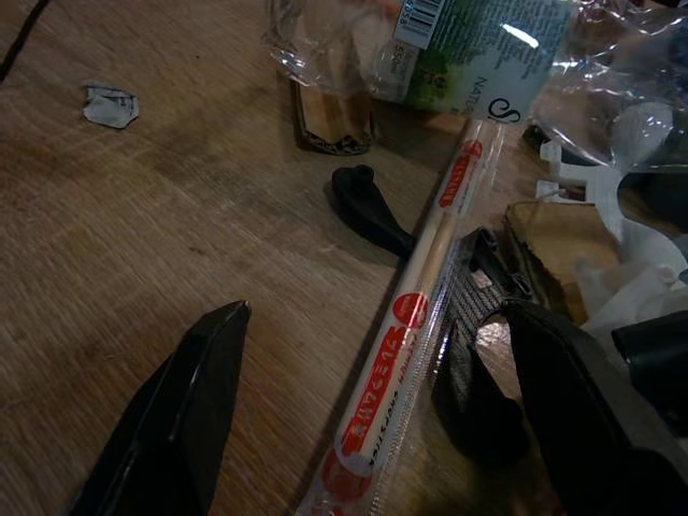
> Is pixel <74, 45> nearer to the camera than pixel <129, 406>, or the other way round?
Pixel <129, 406>
> What's the distance to the cardboard scrap located at <328, 113> from the camera position? No need to be exact.
Approximately 7 in
> How far back from the lens is pixel <61, 217>? No need to be exact.
Approximately 5 in
> Depth of pixel <146, 158> from the viewer? No need to be exact.
Approximately 6 in
> Along the viewing direction, how far away is pixel <145, 191>? No need to be exact.
Approximately 5 in
